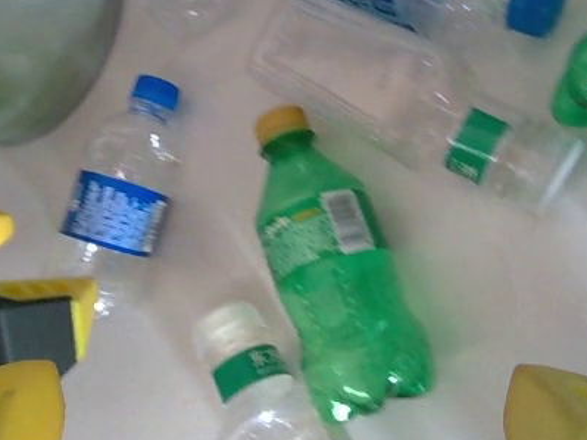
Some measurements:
Which way in the image should the green bottle located at (365, 350) be dragged so it ends up nearer the blue cap located at (536, 5), right or left?
right
Trimming the image from the bottom edge upward, which of the white cap located at (236, 328) or the blue cap located at (536, 5) stays visible longer?
the blue cap
If you pan a magnifier downward starting at the photo's top edge, which of the blue cap located at (536, 5) or the white cap located at (236, 328) does it pass over first?
the blue cap
Which side of the white cap located at (236, 328), left or right in the camera view, faces away from the blue cap located at (536, 5)?
left
With the camera looking straight north, which compass direction, west or east, leads from the green bottle located at (365, 350) toward the white cap located at (236, 328)?
west
